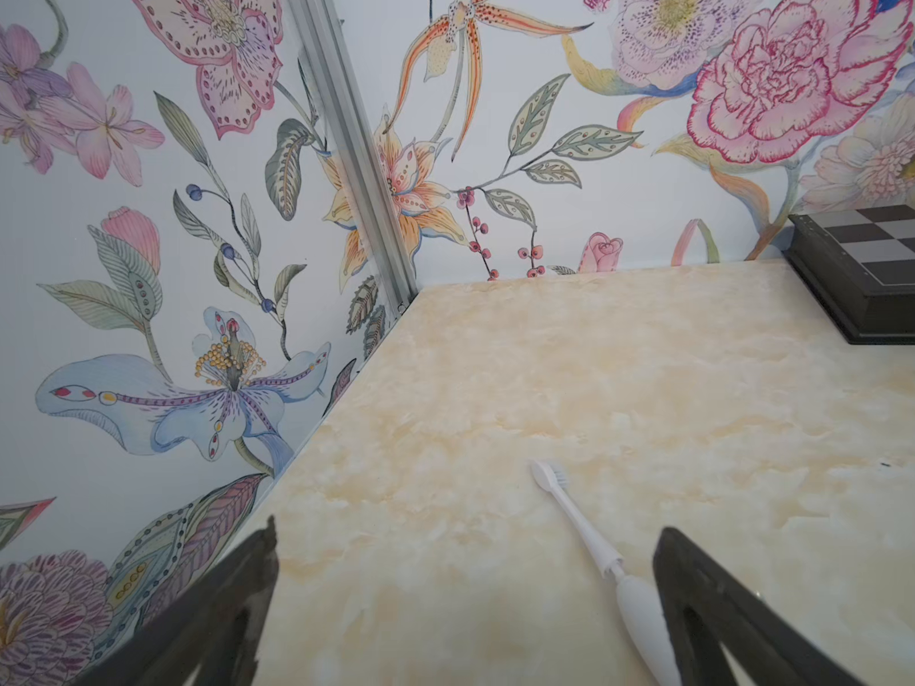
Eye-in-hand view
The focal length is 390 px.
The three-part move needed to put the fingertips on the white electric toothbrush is 7.4 cm right, 8.2 cm down and 3.7 cm forward.
